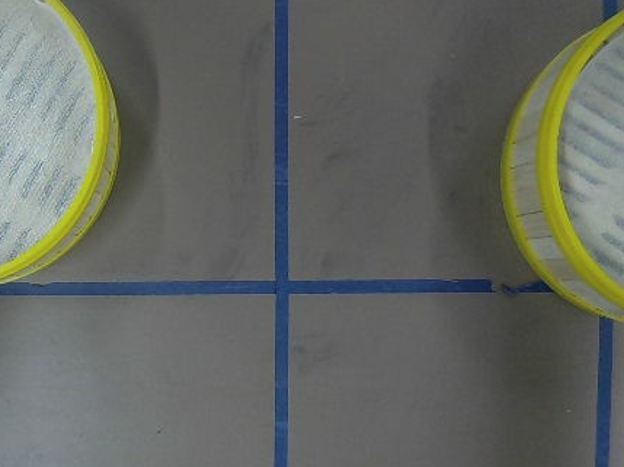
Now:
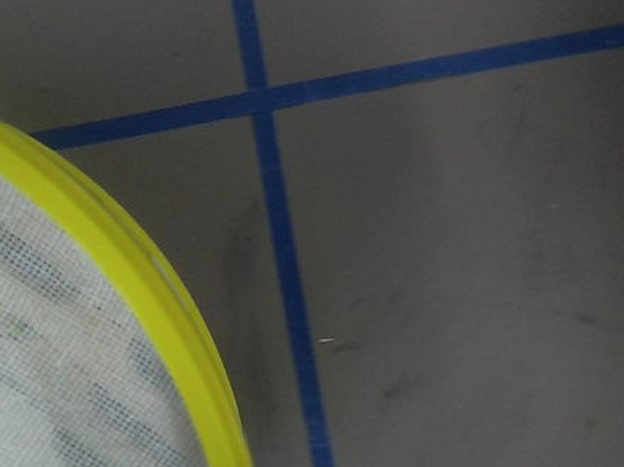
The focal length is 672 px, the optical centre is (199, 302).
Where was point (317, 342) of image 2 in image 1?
[292, 118]
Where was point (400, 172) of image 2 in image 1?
[361, 19]
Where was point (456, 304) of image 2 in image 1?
[381, 108]
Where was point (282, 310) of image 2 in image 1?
[273, 94]
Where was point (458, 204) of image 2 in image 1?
[393, 45]
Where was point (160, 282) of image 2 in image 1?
moved
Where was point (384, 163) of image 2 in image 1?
[352, 12]
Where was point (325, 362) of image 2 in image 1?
[294, 132]
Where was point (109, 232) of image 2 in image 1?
moved
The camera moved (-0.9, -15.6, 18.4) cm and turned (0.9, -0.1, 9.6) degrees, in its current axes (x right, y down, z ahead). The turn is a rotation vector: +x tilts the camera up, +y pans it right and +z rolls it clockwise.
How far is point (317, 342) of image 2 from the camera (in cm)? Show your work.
In image 1: (292, 118)
Lens distortion: small
With the camera's turn undone = (292, 118) rotated by (-0.9, 0.1, -9.6) degrees = (262, 116)
Disparity in y = 116 - 342 = -226 px
Pixels from centre = 116 - 302 = -186 px
Depth = (focal length * move down - pixels from centre * move ahead) / disparity = (672 * (-15.6) - (-186) * 18.4) / (-226) = (-10483.2 - (-3422.4)) / (-226) = -7060.8 / (-226) = 31.2 cm
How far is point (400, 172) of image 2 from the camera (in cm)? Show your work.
In image 1: (361, 19)
Lens distortion: small
With the camera's turn undone = (361, 19) rotated by (-0.9, 0.1, -9.6) degrees = (313, 8)
Disparity in y = 8 - 172 = -164 px
Pixels from centre = 8 - 302 = -294 px
Depth = (focal length * move down - pixels from centre * move ahead) / disparity = (672 * (-15.6) - (-294) * 18.4) / (-164) = (-10483.2 - (-5409.6)) / (-164) = -5073.6 / (-164) = 30.9 cm
